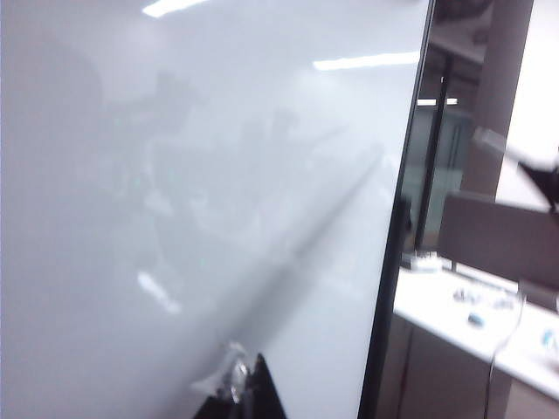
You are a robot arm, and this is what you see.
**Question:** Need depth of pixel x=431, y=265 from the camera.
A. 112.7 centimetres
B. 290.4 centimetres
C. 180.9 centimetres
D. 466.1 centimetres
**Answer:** C

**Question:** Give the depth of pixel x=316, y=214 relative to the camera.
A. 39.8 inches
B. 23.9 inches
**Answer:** B

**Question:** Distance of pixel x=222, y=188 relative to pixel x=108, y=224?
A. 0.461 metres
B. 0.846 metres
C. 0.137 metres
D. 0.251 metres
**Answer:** C

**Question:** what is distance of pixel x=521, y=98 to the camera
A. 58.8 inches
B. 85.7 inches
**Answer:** B

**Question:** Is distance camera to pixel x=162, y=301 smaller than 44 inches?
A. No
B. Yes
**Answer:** B

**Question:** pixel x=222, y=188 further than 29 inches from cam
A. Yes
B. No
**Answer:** B

